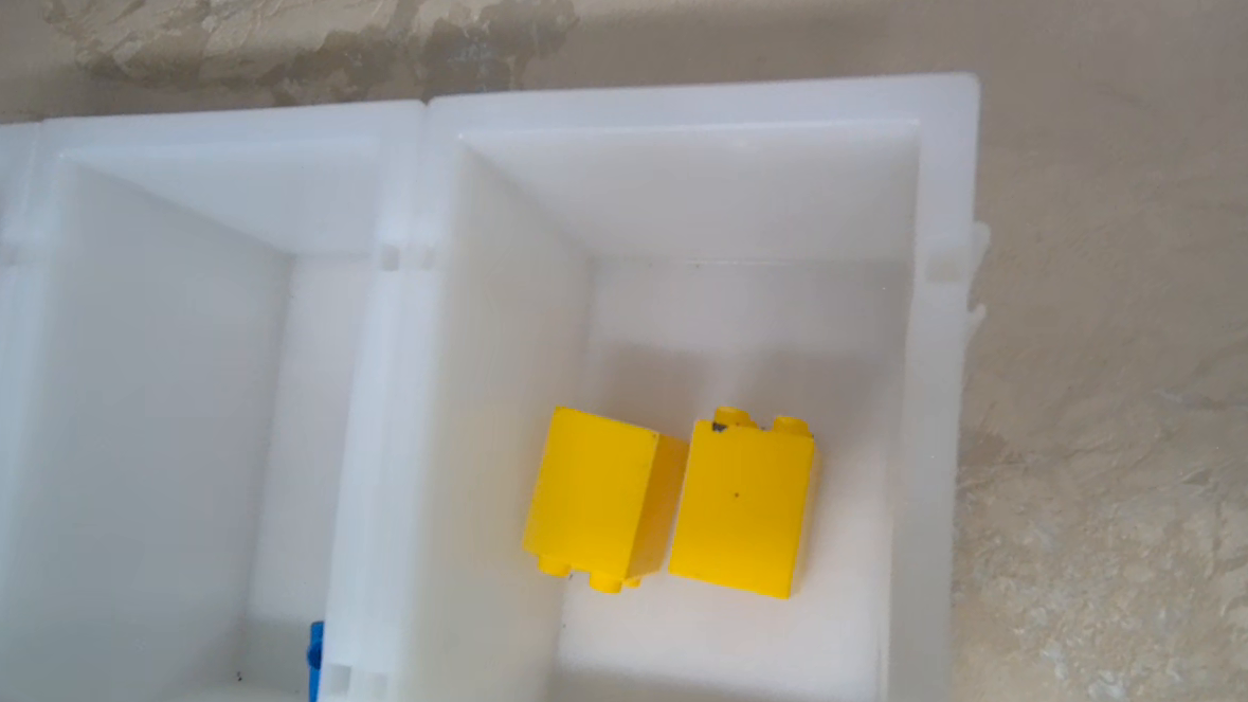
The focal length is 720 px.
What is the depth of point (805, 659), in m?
0.207
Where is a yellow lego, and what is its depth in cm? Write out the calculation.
Position in the image: (745, 498)
Edge pixels: (682, 491), (807, 511)
Size in pixels = √((807 - 682)² + (511 - 491)²) = 127 px
Real size ≈ 3.2 cm
Distance = focal length × real size / size in pixels = 720 × 3.2 / 127 = 18.1 cm
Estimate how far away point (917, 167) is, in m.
0.148
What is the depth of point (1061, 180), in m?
0.204
